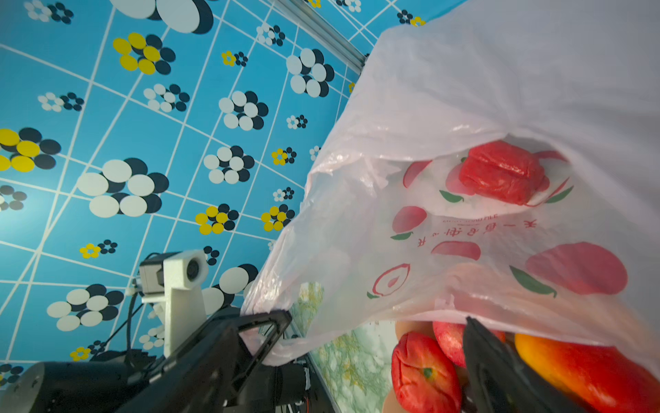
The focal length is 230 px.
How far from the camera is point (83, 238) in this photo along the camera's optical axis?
0.499 meters

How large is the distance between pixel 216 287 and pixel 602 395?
75.3cm

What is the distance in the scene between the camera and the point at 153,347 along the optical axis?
60.4cm

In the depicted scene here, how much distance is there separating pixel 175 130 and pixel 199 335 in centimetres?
49.9

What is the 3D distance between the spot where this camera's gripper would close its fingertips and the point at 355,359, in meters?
0.368

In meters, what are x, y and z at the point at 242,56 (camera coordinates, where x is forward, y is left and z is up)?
(0.588, 0.271, 0.345)

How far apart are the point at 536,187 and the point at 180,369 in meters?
0.314

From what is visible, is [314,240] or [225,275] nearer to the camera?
[314,240]

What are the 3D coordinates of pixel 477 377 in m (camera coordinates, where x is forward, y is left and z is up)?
(0.083, -0.046, -0.060)

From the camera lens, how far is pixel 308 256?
222 mm

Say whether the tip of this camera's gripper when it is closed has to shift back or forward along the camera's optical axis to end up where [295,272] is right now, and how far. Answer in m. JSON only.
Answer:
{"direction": "forward", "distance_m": 0.126}

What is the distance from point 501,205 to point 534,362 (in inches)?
6.02

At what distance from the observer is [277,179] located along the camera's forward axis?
0.689 metres

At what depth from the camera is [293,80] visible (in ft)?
2.169

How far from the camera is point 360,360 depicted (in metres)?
0.389

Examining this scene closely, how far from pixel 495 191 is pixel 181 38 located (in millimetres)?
691

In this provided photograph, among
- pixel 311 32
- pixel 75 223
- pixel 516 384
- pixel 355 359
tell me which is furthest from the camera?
pixel 311 32

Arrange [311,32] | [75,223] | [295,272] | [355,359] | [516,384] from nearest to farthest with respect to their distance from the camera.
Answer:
1. [516,384]
2. [295,272]
3. [355,359]
4. [75,223]
5. [311,32]

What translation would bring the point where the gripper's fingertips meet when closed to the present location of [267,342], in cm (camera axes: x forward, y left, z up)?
(13.6, 8.0, -8.3)

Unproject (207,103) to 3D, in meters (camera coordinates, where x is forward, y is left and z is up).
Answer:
(0.568, 0.349, 0.226)

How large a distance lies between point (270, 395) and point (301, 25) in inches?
31.88

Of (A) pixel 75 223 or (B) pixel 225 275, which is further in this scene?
(B) pixel 225 275

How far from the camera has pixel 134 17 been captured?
479mm

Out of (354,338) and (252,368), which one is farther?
(354,338)

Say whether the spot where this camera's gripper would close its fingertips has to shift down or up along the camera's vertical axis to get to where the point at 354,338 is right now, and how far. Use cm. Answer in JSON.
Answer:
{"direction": "down", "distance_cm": 18.0}

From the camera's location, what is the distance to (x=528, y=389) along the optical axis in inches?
2.44

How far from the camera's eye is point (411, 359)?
0.218 metres
